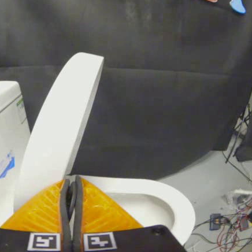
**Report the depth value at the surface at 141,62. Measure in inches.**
25.5 in

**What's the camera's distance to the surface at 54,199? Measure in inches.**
4.2 in

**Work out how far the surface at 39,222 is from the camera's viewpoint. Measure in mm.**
81 mm

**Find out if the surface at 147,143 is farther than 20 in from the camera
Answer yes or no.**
yes

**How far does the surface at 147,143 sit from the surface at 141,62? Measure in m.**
0.405 m

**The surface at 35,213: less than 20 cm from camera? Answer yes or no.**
yes

